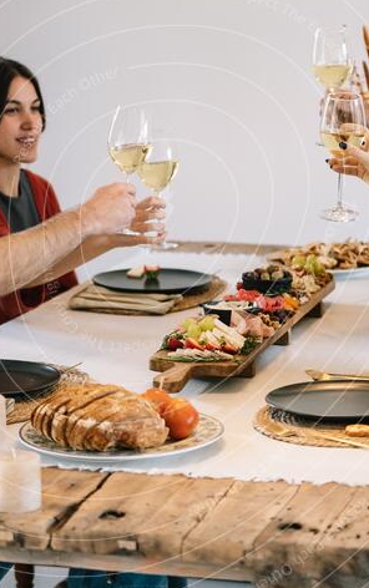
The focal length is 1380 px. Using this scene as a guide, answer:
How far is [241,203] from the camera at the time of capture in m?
5.11

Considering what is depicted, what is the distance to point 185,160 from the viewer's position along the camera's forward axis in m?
5.18

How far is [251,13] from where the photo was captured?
488cm

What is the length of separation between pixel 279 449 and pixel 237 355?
359 millimetres

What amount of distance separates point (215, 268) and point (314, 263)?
0.44 m

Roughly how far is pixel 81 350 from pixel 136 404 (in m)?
0.68

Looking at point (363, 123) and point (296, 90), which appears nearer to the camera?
point (363, 123)

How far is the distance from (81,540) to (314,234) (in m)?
3.49

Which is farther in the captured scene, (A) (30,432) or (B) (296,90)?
(B) (296,90)

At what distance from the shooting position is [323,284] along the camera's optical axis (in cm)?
280

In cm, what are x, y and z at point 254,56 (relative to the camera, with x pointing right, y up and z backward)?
(25, 84, -489)

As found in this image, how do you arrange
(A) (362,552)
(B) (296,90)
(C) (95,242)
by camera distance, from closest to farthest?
(A) (362,552)
(C) (95,242)
(B) (296,90)

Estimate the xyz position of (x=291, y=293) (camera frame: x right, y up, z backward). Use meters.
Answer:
(0.21, 0.00, -2.68)

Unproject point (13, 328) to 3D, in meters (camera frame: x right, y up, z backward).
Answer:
(-0.33, -0.07, -2.68)

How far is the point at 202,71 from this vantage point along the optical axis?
5000 mm

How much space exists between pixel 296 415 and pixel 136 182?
11.3ft

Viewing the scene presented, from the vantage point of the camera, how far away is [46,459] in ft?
6.07

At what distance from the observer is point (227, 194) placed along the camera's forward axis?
5171mm

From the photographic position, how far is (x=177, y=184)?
203 inches

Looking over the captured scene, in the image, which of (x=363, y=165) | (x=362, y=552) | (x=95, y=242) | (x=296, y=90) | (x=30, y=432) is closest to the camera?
(x=362, y=552)

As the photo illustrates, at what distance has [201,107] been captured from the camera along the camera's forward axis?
5.04m

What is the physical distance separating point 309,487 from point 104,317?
1.08 m

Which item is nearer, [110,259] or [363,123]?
[363,123]
